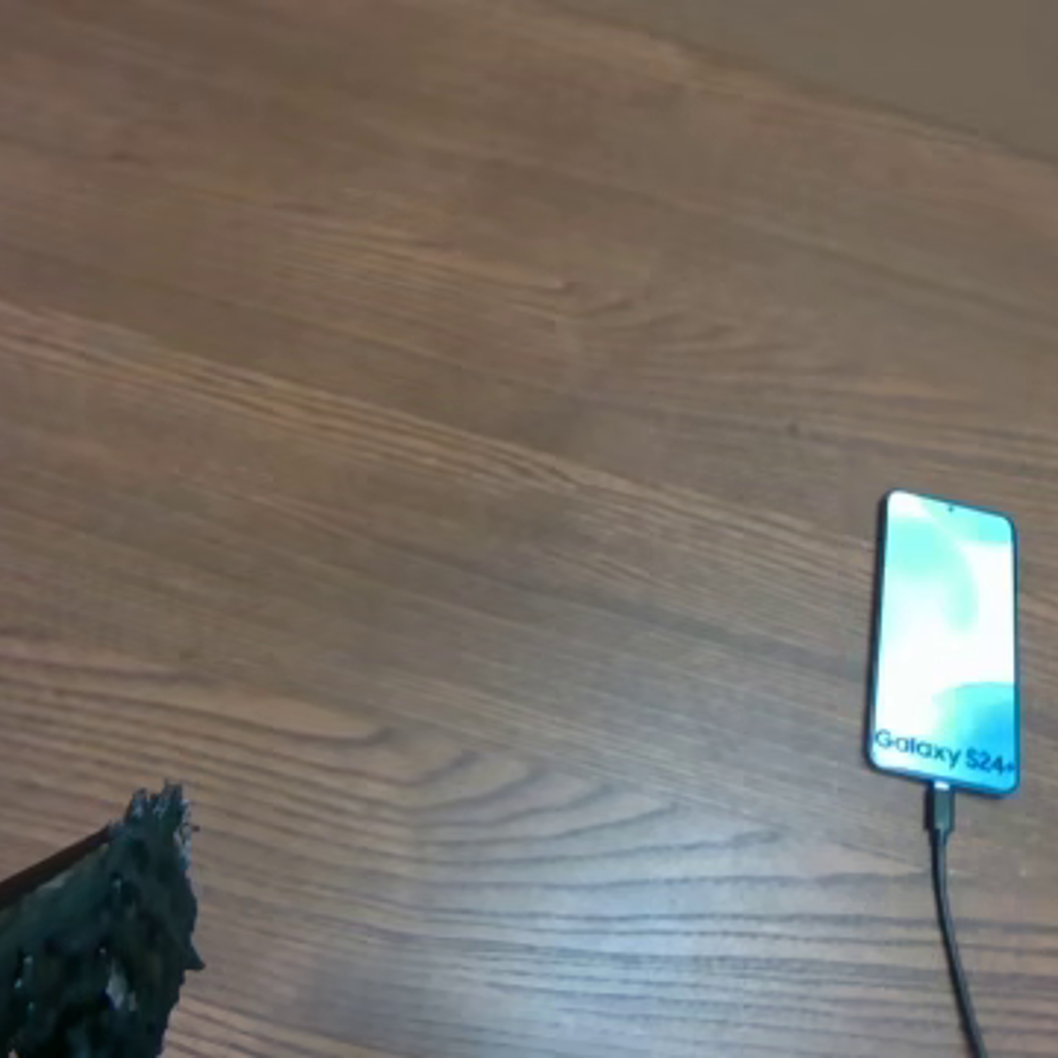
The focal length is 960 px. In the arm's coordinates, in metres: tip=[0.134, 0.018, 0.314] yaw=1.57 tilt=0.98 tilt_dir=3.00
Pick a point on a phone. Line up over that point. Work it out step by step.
Phone: at (947, 680)
Spot straight below the gripper: (474, 1010)
Error right in the picture ≈ 0.218 m
Error up in the picture ≈ 0.151 m
Picture right, in the arm's axes = (cos(yaw), sin(yaw)) = (cos(1.57), sin(1.57)) = (0.001, 1.000)
Picture up, in the arm's axes = (-sin(yaw), cos(yaw)) = (-1.000, 0.001)
Move = error right × picture right + error up × picture up = 0.218 × (0.001, 1.000) + 0.151 × (-1.000, 0.001) = (-0.151, 0.218) m
Target = tip + move = (0.134, 0.018) + (-0.151, 0.218) = (-0.017, 0.236) m
Distance to move = √((-0.151)² + 0.218²) = 0.265 m
Lined up already (within 0.02 m)? 0.265 ≥ 0.02, so no
